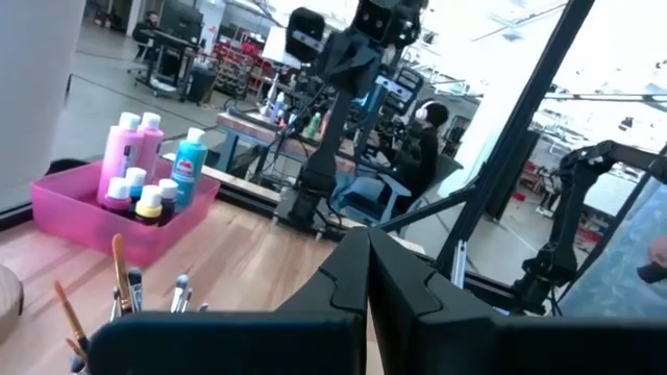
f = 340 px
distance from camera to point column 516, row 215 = 462.4 cm
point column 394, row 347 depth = 7.3 cm
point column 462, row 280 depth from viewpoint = 75.8 cm
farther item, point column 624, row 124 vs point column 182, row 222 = point column 624, row 124
